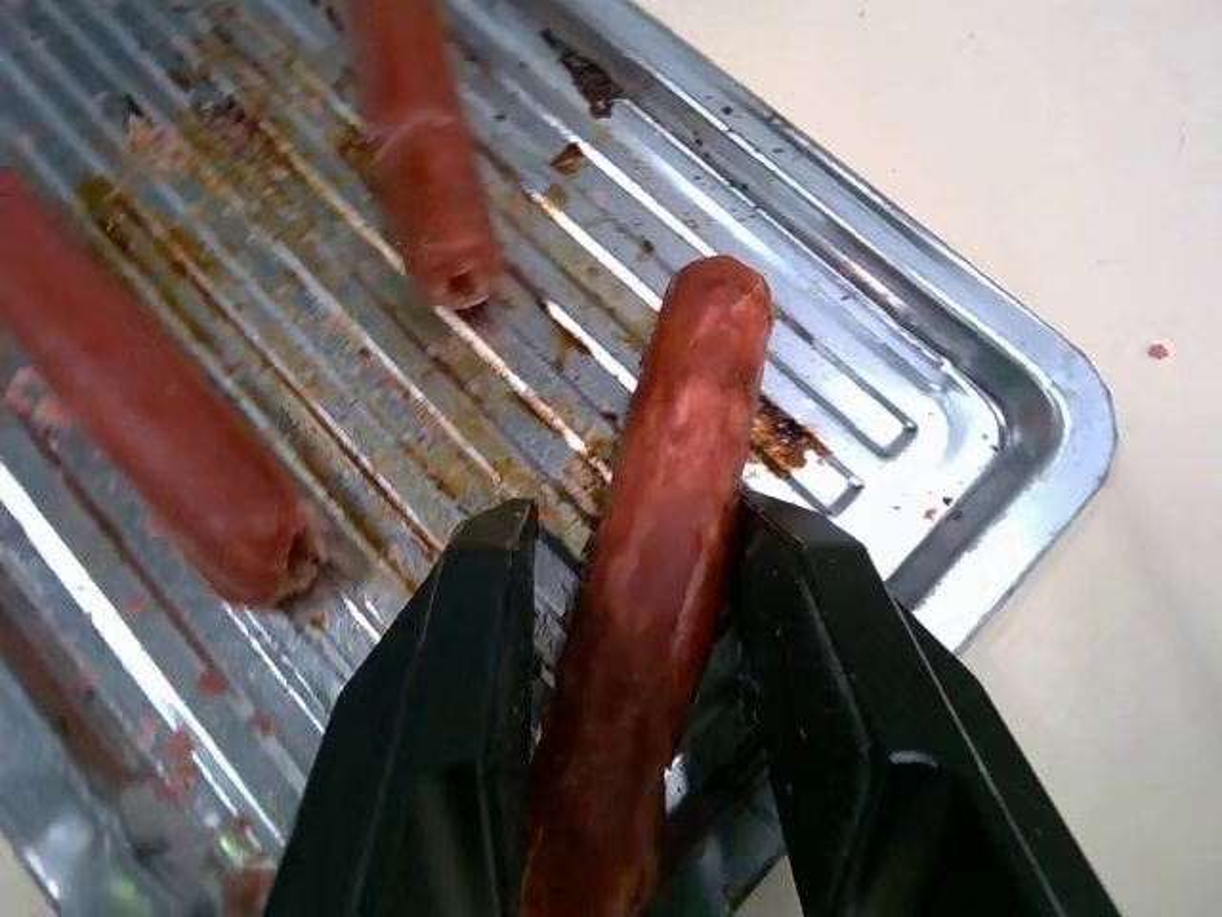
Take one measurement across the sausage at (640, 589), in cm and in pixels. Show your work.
Real size ≈ 1.6 cm
Edges: (584, 576), (718, 609)
Size in pixels = √((718 - 584)² + (609 - 576)²) = 138 px
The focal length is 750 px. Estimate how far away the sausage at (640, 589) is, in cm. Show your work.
Distance from the camera = focal length × real size / size in pixels = 750 × 1.6 / 138 = 8.7 cm
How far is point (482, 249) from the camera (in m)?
0.12
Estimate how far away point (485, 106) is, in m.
0.14
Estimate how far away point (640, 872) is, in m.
0.08
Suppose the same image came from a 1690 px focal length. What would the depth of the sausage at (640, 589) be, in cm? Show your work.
Distance from the camera = focal length × real size / size in pixels = 1690 × 1.6 / 138 = 19.6 cm
